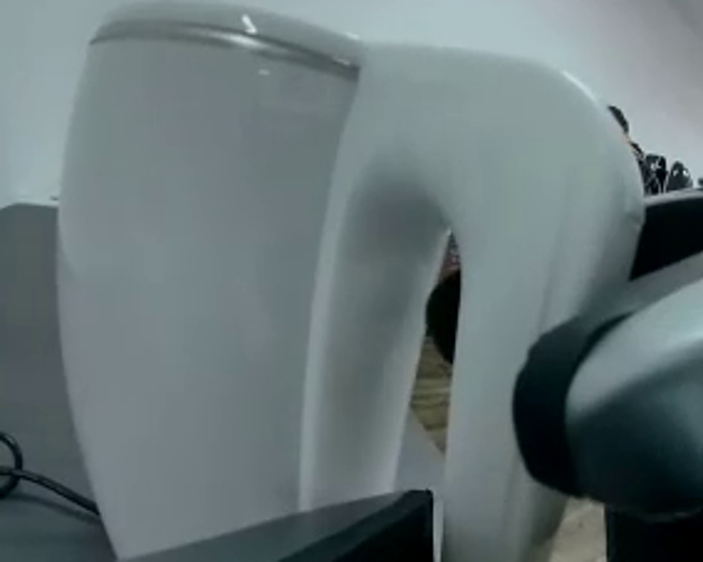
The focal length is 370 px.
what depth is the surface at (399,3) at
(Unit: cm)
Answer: 178.0 centimetres
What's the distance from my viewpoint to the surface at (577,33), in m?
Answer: 1.944 metres
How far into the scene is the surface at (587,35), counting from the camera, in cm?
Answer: 195.4 centimetres
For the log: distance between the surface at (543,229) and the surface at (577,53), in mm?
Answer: 2816 millimetres
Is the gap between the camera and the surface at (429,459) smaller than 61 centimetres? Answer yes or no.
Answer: yes
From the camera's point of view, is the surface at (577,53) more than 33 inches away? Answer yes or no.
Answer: yes
